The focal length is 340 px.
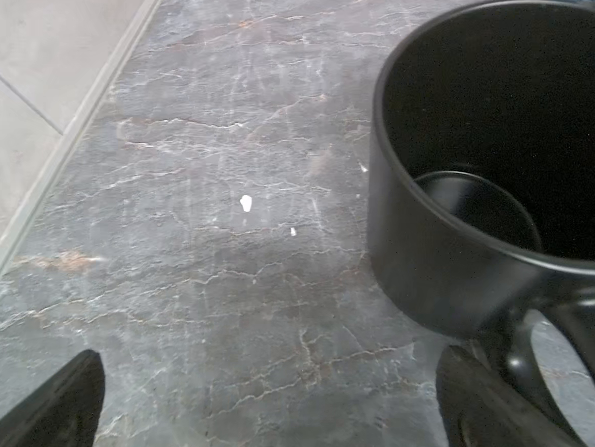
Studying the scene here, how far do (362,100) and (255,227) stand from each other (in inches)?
4.08

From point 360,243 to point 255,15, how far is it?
0.683ft

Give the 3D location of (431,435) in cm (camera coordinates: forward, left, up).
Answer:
(15.0, -5.2, -7.6)

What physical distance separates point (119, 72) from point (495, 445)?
323 millimetres

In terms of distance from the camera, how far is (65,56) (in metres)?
0.297

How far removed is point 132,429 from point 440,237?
0.530 ft

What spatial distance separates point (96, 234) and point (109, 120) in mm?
94

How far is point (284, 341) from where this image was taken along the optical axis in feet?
0.560

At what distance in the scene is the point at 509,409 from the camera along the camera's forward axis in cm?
7.4

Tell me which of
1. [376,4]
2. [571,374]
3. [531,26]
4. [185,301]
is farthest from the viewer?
[376,4]

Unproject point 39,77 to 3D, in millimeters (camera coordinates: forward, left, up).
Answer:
(278, 233, 123)

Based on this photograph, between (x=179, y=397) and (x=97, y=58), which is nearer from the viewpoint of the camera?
(x=179, y=397)

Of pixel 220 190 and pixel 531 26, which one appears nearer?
pixel 531 26

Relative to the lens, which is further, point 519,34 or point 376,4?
point 376,4

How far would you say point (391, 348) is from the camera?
0.163 metres

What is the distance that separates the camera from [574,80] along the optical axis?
116mm

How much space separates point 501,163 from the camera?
0.164 meters

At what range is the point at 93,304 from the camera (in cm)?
19.4

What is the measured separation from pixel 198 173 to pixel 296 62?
10.6 cm

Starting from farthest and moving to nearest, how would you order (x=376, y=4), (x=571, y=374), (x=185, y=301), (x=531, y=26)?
(x=376, y=4), (x=185, y=301), (x=571, y=374), (x=531, y=26)

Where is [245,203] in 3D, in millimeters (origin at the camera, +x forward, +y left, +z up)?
(203, 32, 12)

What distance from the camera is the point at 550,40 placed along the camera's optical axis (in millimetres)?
111

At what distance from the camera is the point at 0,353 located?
0.190 metres
